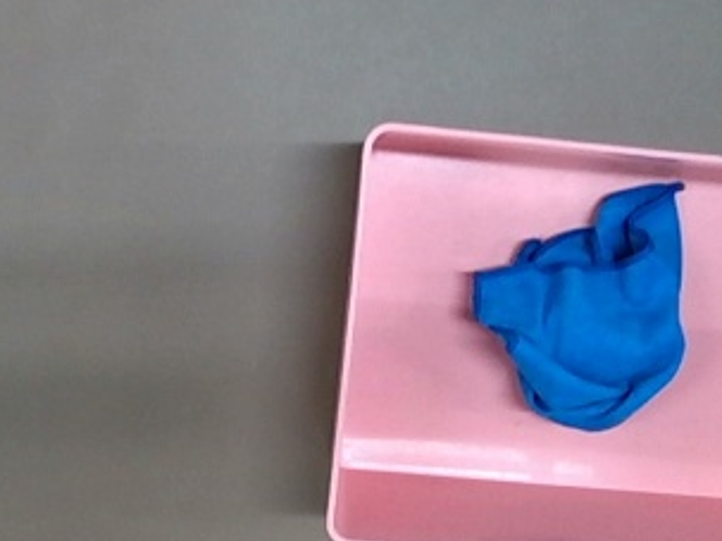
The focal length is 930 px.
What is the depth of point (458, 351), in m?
0.620
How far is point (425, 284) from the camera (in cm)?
61.3
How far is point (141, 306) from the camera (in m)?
0.615
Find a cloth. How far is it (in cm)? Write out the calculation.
Position in the image: (592, 308)
Edges: (565, 233), (662, 389)
Span in pixels = sqrt((662 - 565)**2 + (389 - 233)**2) = 184 px
Actual span ~ 11.5 cm
Distance = focal length * actual span / span in pixels = 930 * 11.5 / 184 = 58.1 cm
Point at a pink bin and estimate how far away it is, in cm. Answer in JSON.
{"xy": [587, 515], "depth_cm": 59.3}
